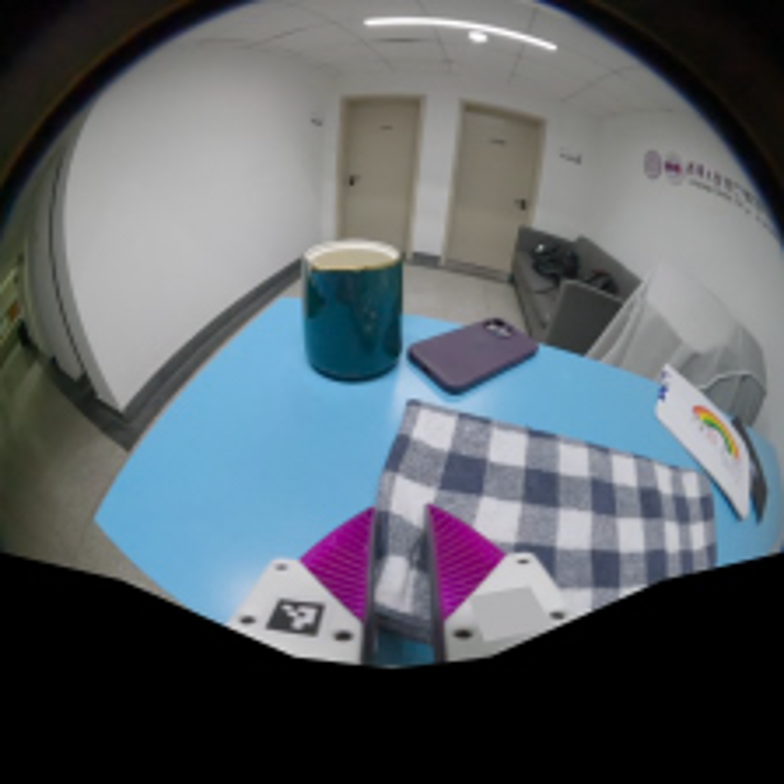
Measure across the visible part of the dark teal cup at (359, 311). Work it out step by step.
Real size: about 8.7 cm
Endpoints: (306, 311), (400, 311)
Apparent size = 400 - 306 = 94 px
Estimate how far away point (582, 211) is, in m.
2.469
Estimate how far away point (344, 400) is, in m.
0.284
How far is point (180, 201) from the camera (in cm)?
122.0
